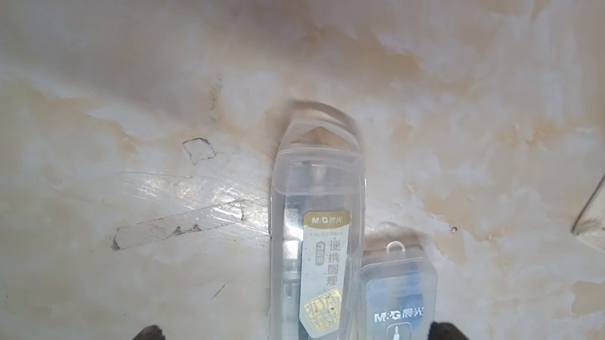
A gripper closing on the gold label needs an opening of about 0.9 inches.
